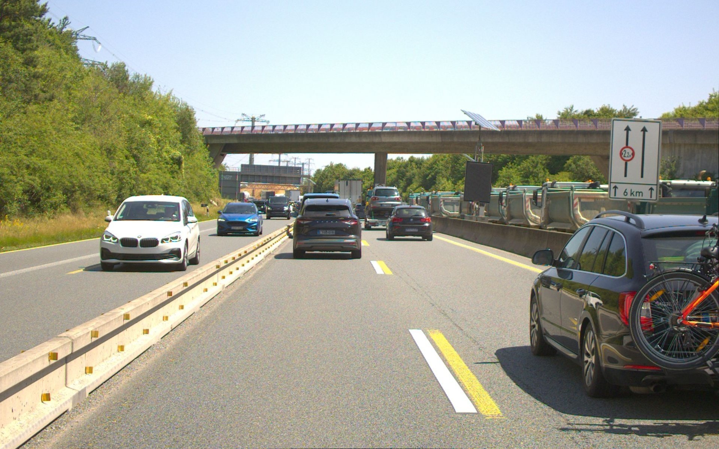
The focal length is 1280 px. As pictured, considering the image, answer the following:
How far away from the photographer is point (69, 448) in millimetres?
7778

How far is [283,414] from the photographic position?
29.8ft

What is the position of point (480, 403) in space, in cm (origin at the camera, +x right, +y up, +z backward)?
(94, -139, -972)

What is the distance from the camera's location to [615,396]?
9.36 meters

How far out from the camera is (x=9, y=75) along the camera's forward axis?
180ft

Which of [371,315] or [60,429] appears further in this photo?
[371,315]

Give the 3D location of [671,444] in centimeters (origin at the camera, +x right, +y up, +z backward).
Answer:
(201, -143, -823)

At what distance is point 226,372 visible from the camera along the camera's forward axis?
1130cm

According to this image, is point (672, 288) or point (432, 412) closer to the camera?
point (672, 288)

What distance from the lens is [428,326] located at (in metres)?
15.6

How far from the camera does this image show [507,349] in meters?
13.3

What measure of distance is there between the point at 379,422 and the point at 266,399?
1.26 metres

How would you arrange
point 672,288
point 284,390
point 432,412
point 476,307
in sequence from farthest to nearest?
point 476,307, point 284,390, point 432,412, point 672,288

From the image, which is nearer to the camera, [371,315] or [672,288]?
[672,288]

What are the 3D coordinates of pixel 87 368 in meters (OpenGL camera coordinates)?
(-2.05, -1.12, -9.72)

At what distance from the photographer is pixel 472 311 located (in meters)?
17.9

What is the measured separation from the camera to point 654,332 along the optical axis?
8075 mm

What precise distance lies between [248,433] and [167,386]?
237cm

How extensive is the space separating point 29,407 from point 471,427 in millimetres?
2912

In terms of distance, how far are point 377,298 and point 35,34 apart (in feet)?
165

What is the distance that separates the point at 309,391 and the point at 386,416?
1.27m

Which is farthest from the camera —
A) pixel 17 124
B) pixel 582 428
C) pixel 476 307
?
pixel 17 124

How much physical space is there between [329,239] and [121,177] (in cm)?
4127
